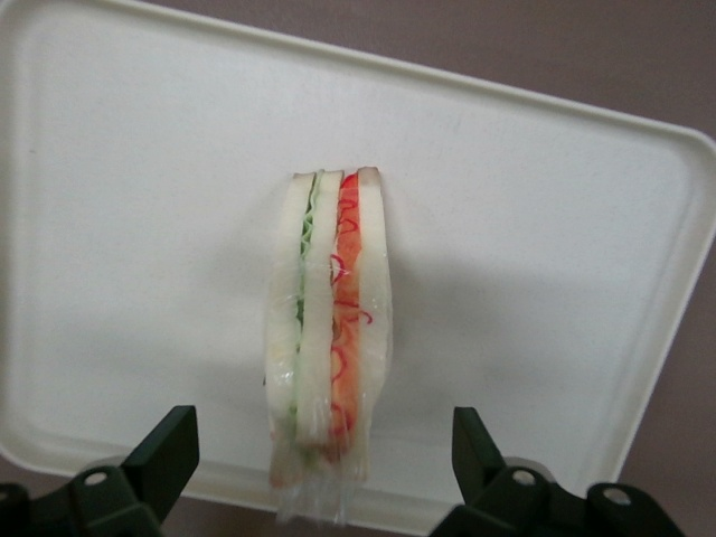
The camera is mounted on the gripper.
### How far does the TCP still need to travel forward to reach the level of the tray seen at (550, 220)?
87 mm.

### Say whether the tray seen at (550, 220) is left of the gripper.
No.

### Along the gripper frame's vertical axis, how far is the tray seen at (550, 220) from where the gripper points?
Up: 68 mm.

